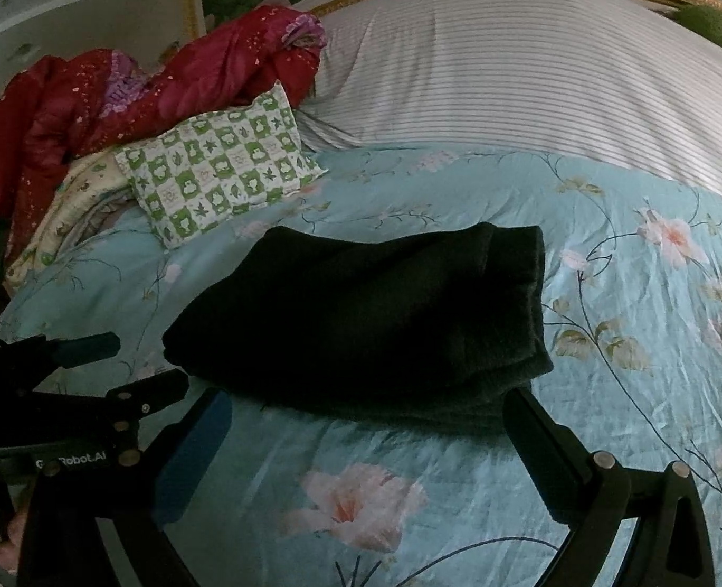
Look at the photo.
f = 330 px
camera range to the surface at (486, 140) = 46.4 centimetres
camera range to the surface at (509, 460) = 14.0 centimetres
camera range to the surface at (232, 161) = 48.7 centimetres
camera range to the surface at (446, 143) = 50.6 centimetres
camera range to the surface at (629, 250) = 24.8 centimetres
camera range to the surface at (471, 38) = 37.5 centimetres
